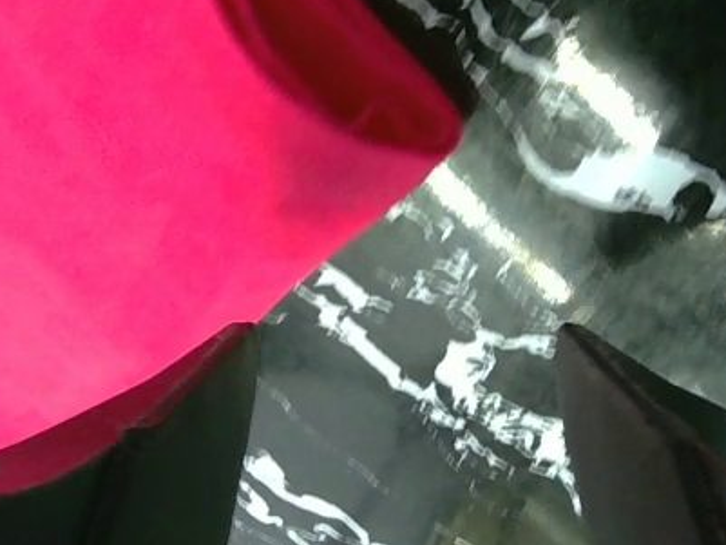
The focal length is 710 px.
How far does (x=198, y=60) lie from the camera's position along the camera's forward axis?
158mm

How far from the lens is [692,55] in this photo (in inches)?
4.44

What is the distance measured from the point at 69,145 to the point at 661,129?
160mm

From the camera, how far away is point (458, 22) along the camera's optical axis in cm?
12.8

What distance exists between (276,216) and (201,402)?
78mm

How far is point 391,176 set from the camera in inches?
5.96

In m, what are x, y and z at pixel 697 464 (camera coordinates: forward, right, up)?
(0.076, 0.037, -0.021)

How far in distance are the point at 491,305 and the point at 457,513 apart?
113 millimetres

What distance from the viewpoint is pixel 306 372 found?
0.772 ft

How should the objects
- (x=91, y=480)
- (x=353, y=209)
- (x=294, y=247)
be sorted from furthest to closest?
(x=294, y=247) → (x=353, y=209) → (x=91, y=480)

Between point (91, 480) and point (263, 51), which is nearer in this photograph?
point (91, 480)

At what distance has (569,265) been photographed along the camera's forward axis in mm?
155

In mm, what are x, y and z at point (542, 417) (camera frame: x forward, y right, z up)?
(196, 50, -40)

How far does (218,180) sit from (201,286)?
0.050 meters

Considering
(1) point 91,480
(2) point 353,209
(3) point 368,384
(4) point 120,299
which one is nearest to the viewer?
(1) point 91,480

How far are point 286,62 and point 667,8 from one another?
0.245 feet

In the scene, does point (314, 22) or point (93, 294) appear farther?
point (93, 294)

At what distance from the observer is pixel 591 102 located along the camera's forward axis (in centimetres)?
12.6

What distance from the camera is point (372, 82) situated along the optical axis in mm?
141

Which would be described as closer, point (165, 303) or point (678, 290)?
point (678, 290)

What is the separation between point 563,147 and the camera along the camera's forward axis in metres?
0.136

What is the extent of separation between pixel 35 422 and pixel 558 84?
0.344 meters

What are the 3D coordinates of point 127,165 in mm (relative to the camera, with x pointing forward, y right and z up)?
(199, -64, 30)
